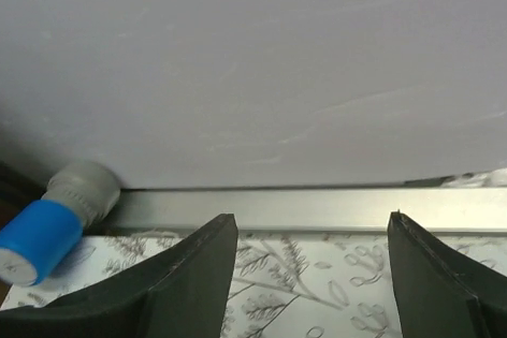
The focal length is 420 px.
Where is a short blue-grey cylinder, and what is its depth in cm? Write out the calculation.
Position in the image: (37, 236)
Edge pixels: (32, 201), (75, 245)
Apparent span = √((75 − 32)² + (245 − 201)²) = 62 px
Physical span ≈ 2.9 cm
Depth = focal length × physical span / apparent span = 420 × 2.9 / 62 = 19.6 cm
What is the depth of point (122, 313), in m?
0.07
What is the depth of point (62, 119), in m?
0.20
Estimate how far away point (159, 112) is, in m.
0.18
